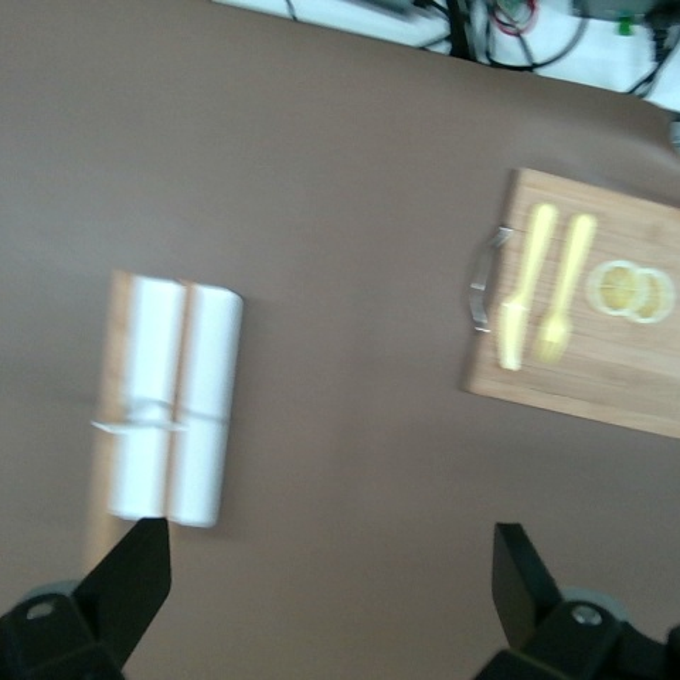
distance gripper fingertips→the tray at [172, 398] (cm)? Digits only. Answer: 33
